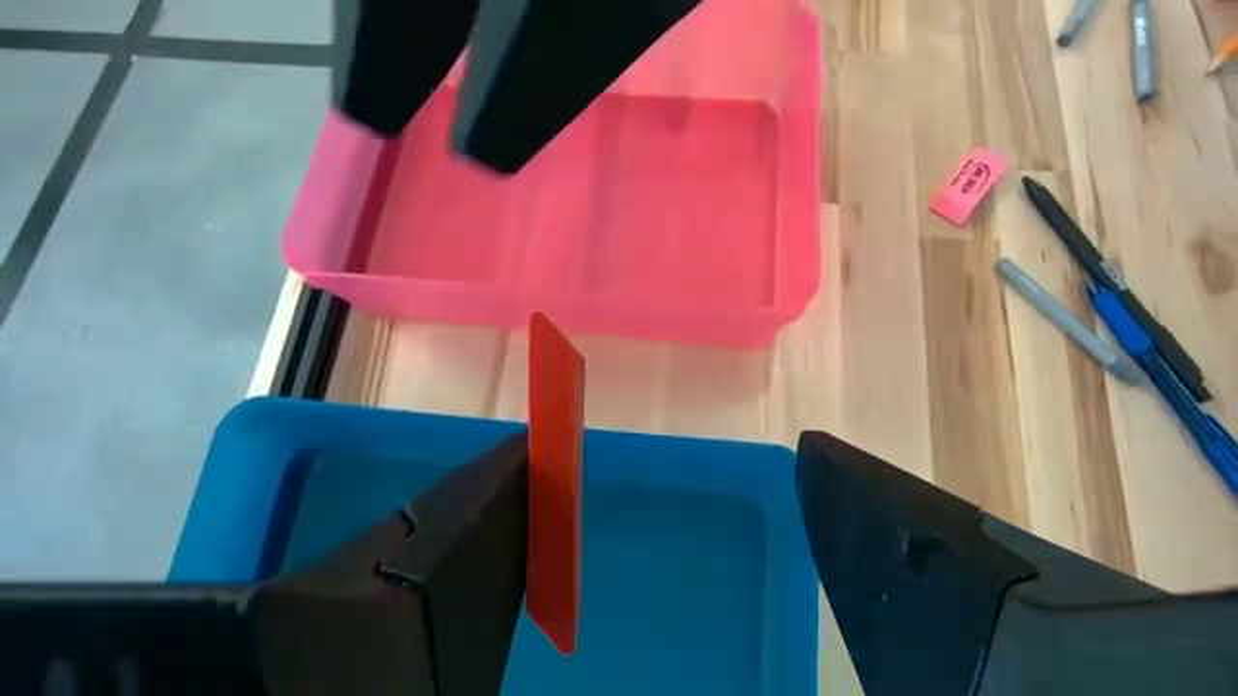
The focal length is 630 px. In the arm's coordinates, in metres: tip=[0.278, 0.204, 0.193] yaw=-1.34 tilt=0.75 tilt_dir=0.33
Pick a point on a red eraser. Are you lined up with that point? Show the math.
Red eraser: at (981, 167)
Going straight down, the gripper lands at: (687, 559)
Offset right in the picture ≈ 0.178 m
Offset up in the picture ≈ 0.214 m
Picture right, in the arm's axes = (cos(yaw), sin(yaw)) = (cos(-1.34), sin(-1.34)) = (0.229, -0.973)
Picture up, in the arm's axes = (-sin(yaw), cos(yaw)) = (0.973, 0.229)
Move = offset right × picture right + offset up × picture up = 0.178 × (0.229, -0.973) + 0.214 × (0.973, 0.229) = (0.249, -0.124) m
Target = tip + move = (0.278, 0.204) + (0.249, -0.124) = (0.527, 0.080) m
Length of the move = √(0.249² + (-0.124)²) = 0.278 m
Lined up (within 0.02 m)? 0.278 ≥ 0.02, so no
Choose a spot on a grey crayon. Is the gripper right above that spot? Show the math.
Grey crayon: at (1119, 366)
Going straight down, the gripper lands at: (687, 559)
Offset right in the picture ≈ 0.222 m
Offset up in the picture ≈ 0.091 m
Picture right, in the arm's axes = (cos(yaw), sin(yaw)) = (cos(-1.34), sin(-1.34)) = (0.229, -0.973)
Picture up, in the arm's axes = (-sin(yaw), cos(yaw)) = (0.973, 0.229)
Move = offset right × picture right + offset up × picture up = 0.222 × (0.229, -0.973) + 0.091 × (0.973, 0.229) = (0.139, -0.195) m
Target = tip + move = (0.278, 0.204) + (0.139, -0.195) = (0.417, 0.009) m
Length of the move = √(0.139² + (-0.195)²) = 0.239 m
Lined up (within 0.02 m)? 0.239 ≥ 0.02, so no
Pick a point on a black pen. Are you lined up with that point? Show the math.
Black pen: at (1090, 260)
Going straight down, the gripper lands at: (687, 559)
Offset right in the picture ≈ 0.220 m
Offset up in the picture ≈ 0.151 m
Picture right, in the arm's axes = (cos(yaw), sin(yaw)) = (cos(-1.34), sin(-1.34)) = (0.229, -0.973)
Picture up, in the arm's axes = (-sin(yaw), cos(yaw)) = (0.973, 0.229)
Move = offset right × picture right + offset up × picture up = 0.220 × (0.229, -0.973) + 0.151 × (0.973, 0.229) = (0.197, -0.179) m
Target = tip + move = (0.278, 0.204) + (0.197, -0.179) = (0.475, 0.025) m
Length of the move = √(0.197² + (-0.179)²) = 0.266 m
Lined up (within 0.02 m)? 0.266 ≥ 0.02, so no
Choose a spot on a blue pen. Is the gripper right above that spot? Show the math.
Blue pen: at (1202, 424)
Going straight down, the gripper lands at: (687, 559)
Offset right in the picture ≈ 0.249 m
Offset up in the picture ≈ 0.060 m
Picture right, in the arm's axes = (cos(yaw), sin(yaw)) = (cos(-1.34), sin(-1.34)) = (0.229, -0.973)
Picture up, in the arm's axes = (-sin(yaw), cos(yaw)) = (0.973, 0.229)
Move = offset right × picture right + offset up × picture up = 0.249 × (0.229, -0.973) + 0.060 × (0.973, 0.229) = (0.115, -0.229) m
Target = tip + move = (0.278, 0.204) + (0.115, -0.229) = (0.393, -0.025) m
Length of the move = √(0.115² + (-0.229)²) = 0.256 m
Lined up (within 0.02 m)? 0.256 ≥ 0.02, so no
